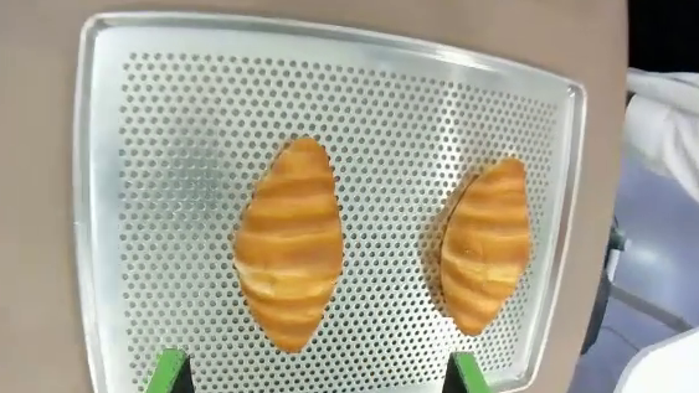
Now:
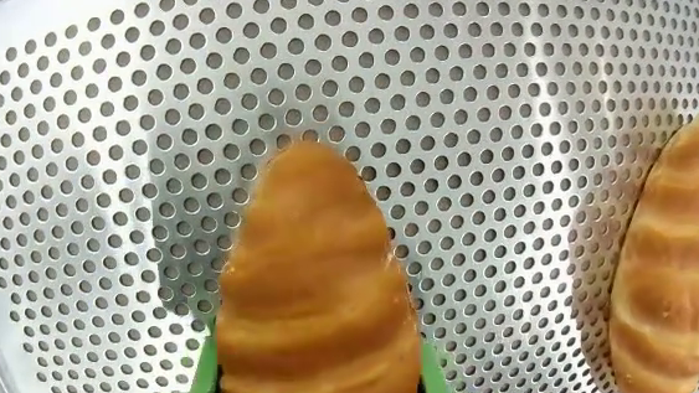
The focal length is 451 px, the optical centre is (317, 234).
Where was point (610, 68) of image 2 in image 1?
[452, 130]
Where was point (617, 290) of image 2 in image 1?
[444, 243]
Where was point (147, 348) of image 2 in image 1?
[198, 225]
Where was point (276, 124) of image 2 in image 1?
[292, 127]
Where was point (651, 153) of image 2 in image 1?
[471, 176]
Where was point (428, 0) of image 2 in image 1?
[368, 88]
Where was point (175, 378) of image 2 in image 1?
[208, 246]
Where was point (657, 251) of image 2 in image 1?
[466, 221]
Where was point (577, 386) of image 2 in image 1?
[422, 302]
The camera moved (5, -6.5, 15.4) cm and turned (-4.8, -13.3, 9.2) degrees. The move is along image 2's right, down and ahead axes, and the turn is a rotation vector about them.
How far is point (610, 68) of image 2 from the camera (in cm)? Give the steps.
Same point in image 1: (452, 130)
Lens distortion: too large to triangulate
Depth: about 13.5 cm
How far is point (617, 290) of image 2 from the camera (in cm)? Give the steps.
Same point in image 1: (444, 243)
Lens distortion: too large to triangulate
Depth: about 15.3 cm
